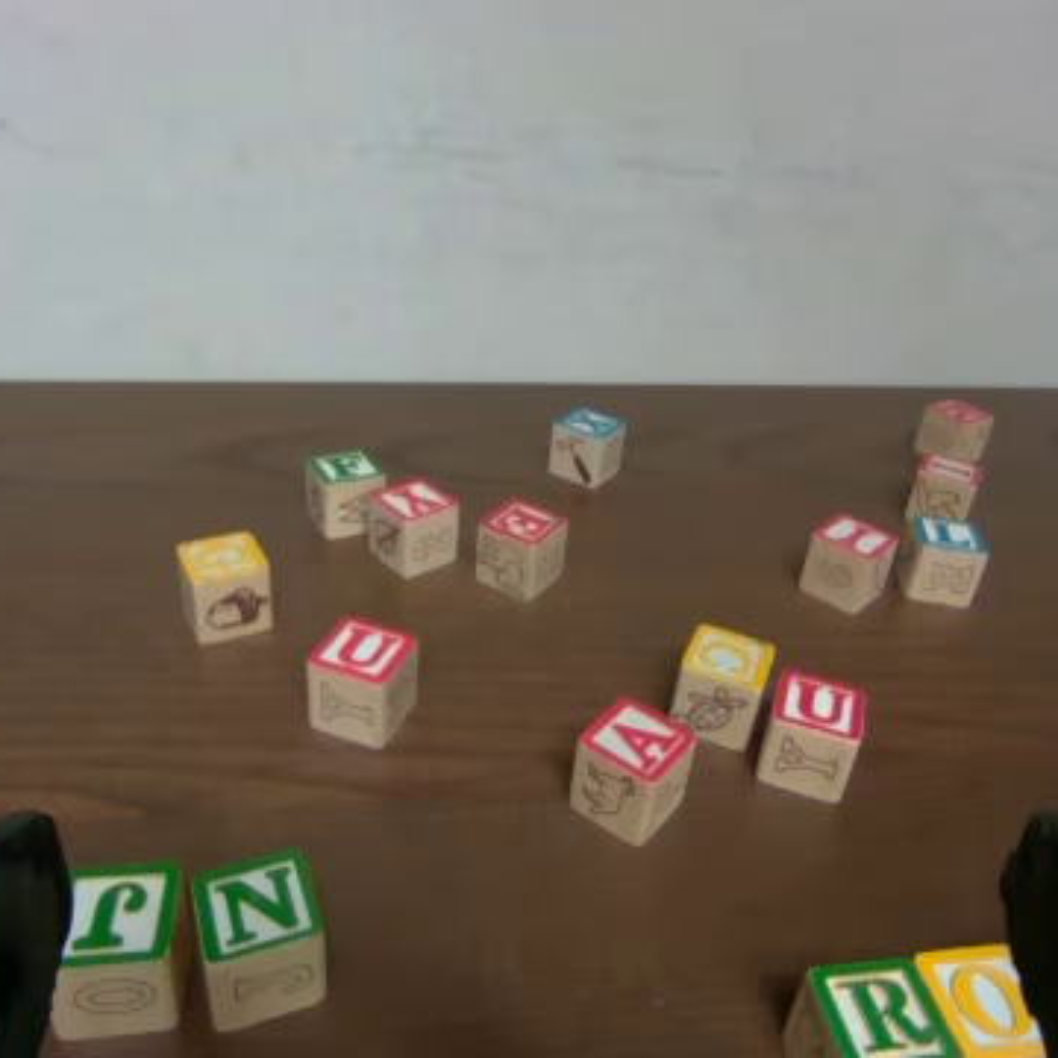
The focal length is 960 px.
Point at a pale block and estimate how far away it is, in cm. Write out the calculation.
Location: (636, 747)
Opposite edges: (600, 824), (659, 716)
Apparent size = √((659 − 600)² + (824 − 716)²) = 123 px
Physical size ≈ 4.0 cm
Depth = focal length × physical size ÷ apparent size = 960 × 4.0 ÷ 123 = 31.2 cm
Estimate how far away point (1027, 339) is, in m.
0.685
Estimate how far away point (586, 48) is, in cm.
53.6
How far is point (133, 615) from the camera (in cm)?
38.8
